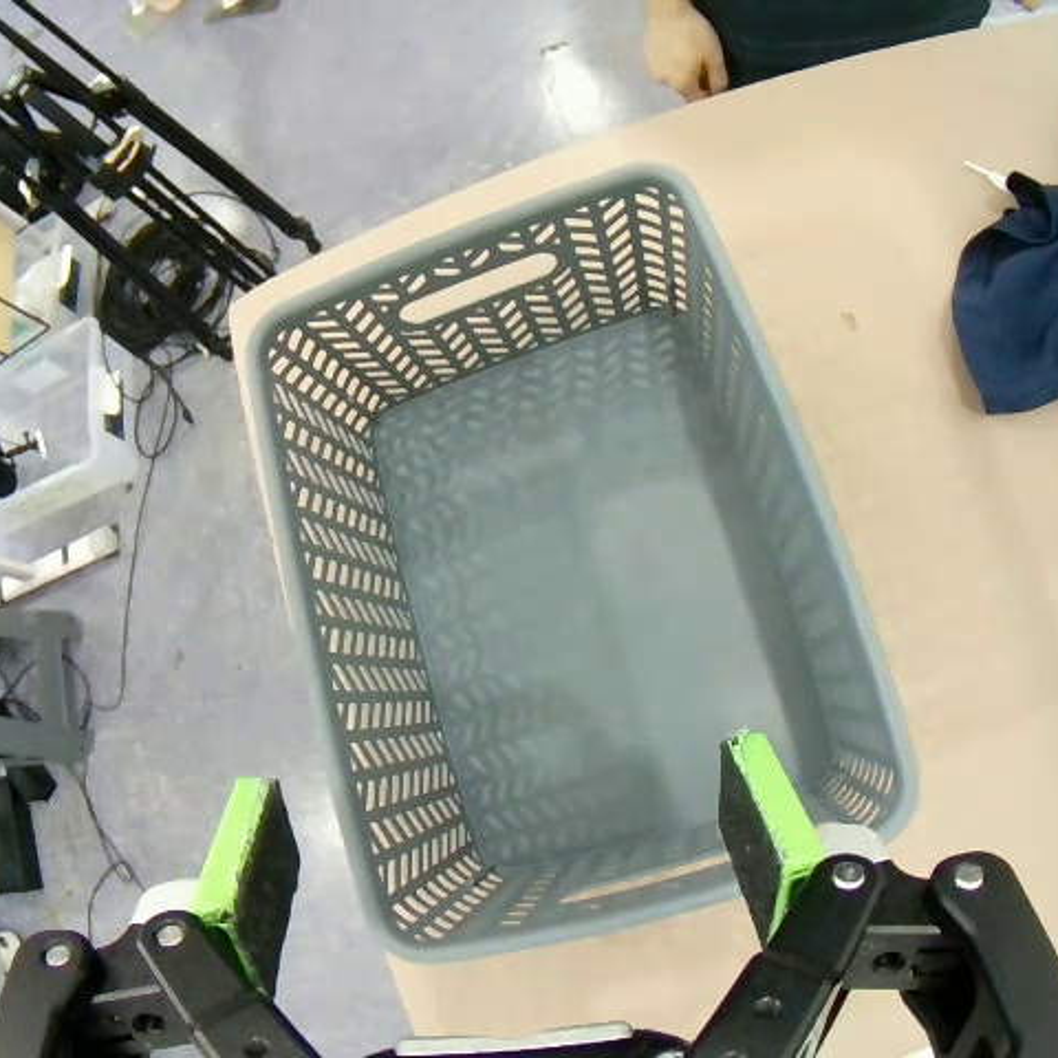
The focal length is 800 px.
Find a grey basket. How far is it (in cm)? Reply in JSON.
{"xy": [567, 571], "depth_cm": 43.2}
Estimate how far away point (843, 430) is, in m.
0.41
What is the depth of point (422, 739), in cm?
40.4
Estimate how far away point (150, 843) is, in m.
1.45
